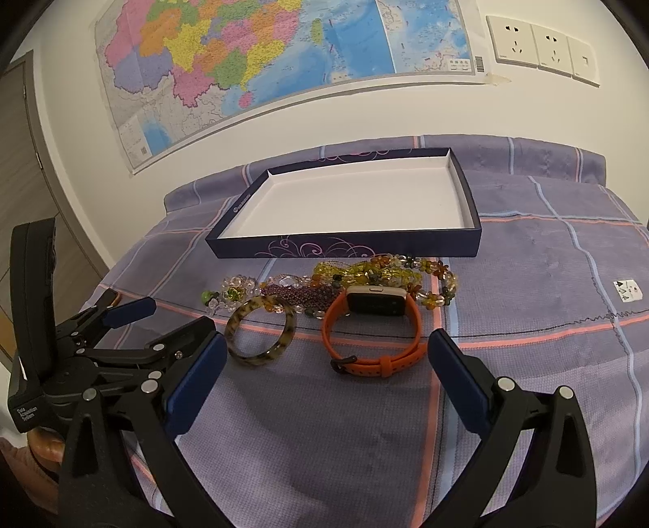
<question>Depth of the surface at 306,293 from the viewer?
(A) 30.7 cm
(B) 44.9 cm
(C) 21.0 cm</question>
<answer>(C)</answer>
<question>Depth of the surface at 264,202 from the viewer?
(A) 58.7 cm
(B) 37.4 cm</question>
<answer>(B)</answer>
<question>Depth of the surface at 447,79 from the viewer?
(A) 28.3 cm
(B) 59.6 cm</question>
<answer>(A)</answer>
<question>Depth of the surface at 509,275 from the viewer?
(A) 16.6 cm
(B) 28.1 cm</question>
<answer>(A)</answer>
